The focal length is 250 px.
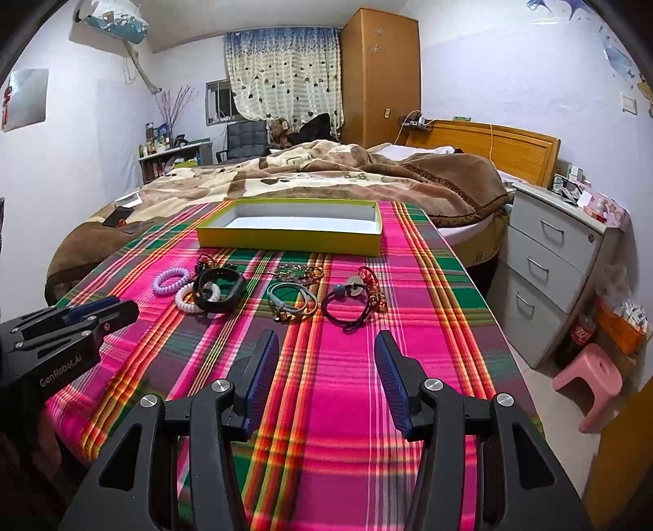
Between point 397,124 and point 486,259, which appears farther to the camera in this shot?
point 397,124

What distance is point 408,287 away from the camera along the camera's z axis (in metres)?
0.27

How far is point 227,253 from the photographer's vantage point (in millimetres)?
350

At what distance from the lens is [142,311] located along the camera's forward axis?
0.763ft

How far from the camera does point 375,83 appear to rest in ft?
5.51

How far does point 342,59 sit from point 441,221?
2.51 metres

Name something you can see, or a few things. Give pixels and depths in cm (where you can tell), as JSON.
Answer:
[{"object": "pink stool", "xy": [591, 380]}, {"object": "black cord", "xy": [347, 306]}, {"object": "cloth-covered table", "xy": [367, 408], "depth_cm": 15.2}]

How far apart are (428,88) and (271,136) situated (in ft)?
5.50

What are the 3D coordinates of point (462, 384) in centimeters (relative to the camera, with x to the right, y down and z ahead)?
(10.8, 8.6, 16.1)

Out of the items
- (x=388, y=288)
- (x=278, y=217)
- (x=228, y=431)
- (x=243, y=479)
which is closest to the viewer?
(x=228, y=431)

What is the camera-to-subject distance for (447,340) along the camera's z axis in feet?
0.66

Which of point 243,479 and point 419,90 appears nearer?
point 243,479

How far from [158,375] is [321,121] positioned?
9.417ft

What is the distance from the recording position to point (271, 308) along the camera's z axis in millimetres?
245

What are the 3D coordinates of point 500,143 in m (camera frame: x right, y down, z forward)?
(0.989, -0.729, 1.011)

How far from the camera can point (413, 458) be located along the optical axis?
0.12 meters

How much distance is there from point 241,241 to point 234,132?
259.8cm

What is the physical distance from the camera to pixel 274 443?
12.9cm
